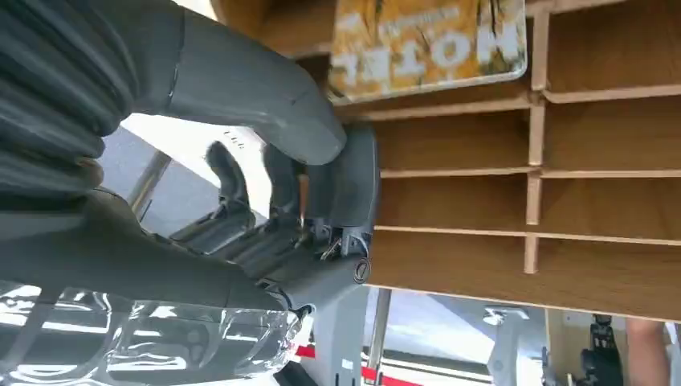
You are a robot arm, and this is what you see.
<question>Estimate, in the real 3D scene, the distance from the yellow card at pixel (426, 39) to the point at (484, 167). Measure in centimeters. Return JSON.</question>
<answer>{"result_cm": 6.1}</answer>
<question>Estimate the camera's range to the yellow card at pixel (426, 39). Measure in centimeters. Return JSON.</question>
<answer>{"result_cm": 10.1}</answer>
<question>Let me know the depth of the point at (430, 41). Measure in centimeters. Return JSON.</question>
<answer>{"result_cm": 10.0}</answer>
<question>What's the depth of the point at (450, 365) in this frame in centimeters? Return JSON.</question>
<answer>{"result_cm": 643.9}</answer>
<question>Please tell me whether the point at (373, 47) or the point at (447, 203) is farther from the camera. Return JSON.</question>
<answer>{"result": "point at (447, 203)"}</answer>
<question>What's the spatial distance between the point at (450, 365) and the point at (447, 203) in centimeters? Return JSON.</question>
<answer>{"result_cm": 729.2}</answer>
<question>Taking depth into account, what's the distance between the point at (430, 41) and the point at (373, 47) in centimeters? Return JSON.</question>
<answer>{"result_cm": 1.8}</answer>
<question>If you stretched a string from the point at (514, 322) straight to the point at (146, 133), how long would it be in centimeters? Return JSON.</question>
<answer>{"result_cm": 359.4}</answer>
